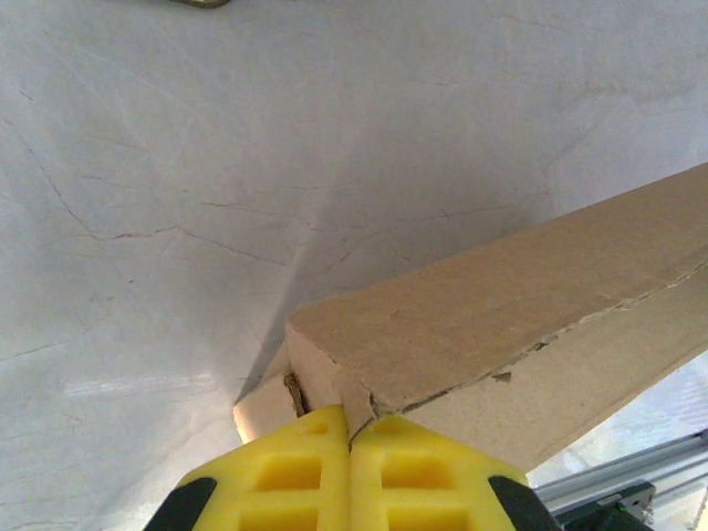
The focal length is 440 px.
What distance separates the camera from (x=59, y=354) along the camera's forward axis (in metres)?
0.20

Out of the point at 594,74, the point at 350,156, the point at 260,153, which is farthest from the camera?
the point at 594,74

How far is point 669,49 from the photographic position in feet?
1.16

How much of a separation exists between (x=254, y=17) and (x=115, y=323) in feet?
0.52

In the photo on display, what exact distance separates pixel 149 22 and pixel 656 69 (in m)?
0.38

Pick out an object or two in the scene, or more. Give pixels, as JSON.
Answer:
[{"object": "paper box", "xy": [498, 311]}]

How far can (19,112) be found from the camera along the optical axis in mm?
169

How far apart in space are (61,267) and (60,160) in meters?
0.05

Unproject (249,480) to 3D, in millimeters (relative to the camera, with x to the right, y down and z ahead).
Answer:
(-15, 32, 65)

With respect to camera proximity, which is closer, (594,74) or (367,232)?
(367,232)

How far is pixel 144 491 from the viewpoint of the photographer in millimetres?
233

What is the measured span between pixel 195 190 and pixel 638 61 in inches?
13.94

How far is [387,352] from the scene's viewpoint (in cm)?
9.0

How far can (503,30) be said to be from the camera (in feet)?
0.89

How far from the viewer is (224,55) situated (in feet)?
0.65

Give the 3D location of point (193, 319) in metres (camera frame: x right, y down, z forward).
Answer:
(-0.079, 0.027, 0.223)

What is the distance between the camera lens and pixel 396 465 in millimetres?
71

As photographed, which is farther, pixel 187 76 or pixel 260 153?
pixel 260 153
